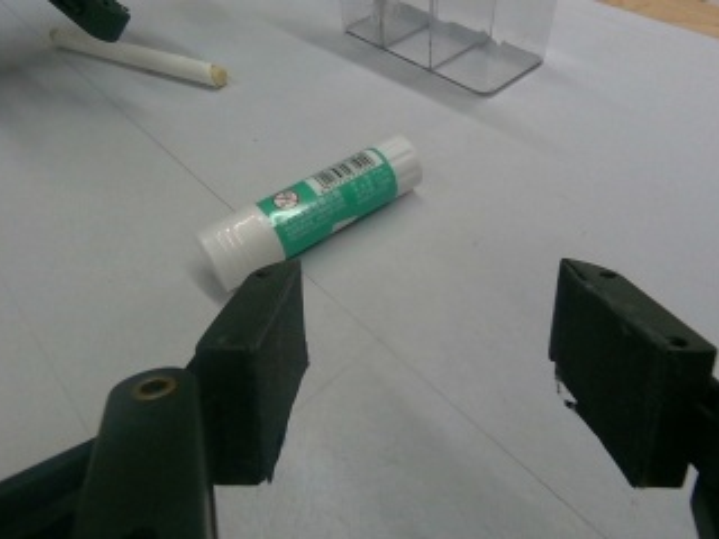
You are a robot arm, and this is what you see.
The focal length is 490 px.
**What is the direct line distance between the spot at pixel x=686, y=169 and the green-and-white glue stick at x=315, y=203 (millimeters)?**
about 174 mm

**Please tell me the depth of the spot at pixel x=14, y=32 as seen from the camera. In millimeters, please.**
about 366 mm

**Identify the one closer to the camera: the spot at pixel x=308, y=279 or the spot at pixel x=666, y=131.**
the spot at pixel x=308, y=279

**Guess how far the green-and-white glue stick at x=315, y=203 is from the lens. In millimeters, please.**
about 192 mm

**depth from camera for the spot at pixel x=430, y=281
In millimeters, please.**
about 191 mm

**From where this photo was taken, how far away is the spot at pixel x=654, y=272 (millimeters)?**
about 184 mm

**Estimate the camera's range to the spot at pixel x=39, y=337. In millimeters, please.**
about 191 mm

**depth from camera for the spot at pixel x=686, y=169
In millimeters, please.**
about 220 mm

